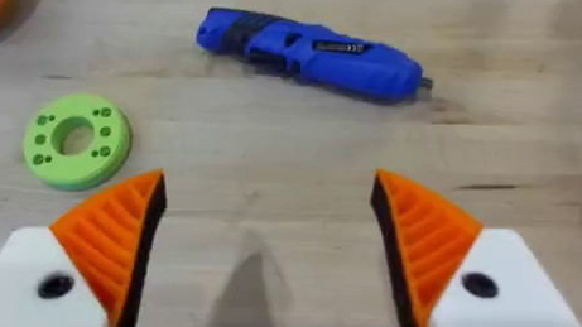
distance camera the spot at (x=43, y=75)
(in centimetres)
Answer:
33.5cm
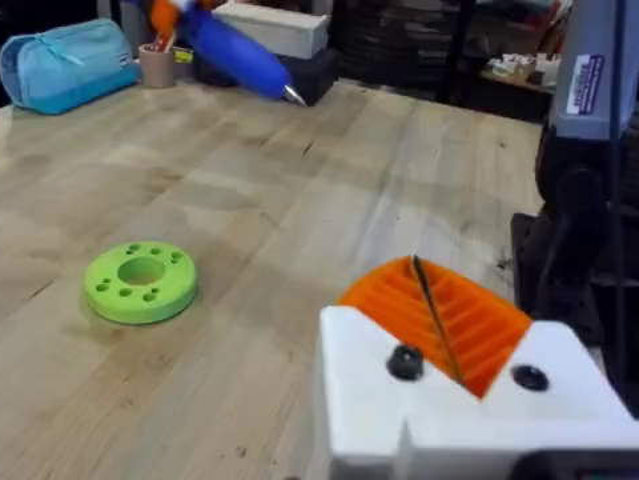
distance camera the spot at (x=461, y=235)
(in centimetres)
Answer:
55.7cm
